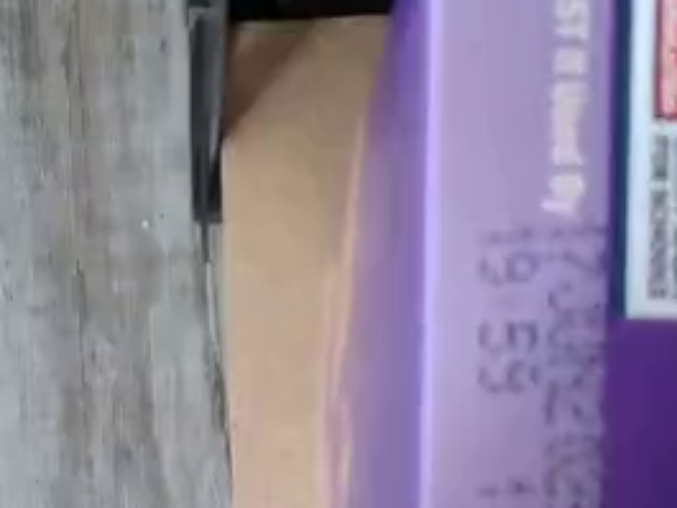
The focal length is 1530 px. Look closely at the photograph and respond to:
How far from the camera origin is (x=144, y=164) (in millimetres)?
385

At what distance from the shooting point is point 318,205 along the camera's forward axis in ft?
1.02

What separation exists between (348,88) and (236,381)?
64mm

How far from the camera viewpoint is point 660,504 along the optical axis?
10.7 centimetres

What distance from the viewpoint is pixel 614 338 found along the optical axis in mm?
108

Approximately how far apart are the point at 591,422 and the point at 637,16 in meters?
0.03

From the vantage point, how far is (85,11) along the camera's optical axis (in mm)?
388

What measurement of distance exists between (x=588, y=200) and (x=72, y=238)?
284 mm

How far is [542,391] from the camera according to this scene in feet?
0.36

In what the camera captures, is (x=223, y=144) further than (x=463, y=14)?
Yes

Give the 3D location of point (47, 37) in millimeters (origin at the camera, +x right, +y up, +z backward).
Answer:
(-73, 55, -386)

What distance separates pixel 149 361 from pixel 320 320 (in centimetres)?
8.5

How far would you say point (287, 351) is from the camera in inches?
12.12

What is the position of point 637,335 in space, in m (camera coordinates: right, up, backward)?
(0.020, -0.006, -0.108)

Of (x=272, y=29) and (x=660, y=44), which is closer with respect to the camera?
(x=660, y=44)

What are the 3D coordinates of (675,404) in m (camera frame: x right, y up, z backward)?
(0.023, -0.010, -0.108)

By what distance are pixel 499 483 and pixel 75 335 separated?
280mm

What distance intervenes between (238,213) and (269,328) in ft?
0.08

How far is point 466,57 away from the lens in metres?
0.11

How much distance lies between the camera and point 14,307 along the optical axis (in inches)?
14.85
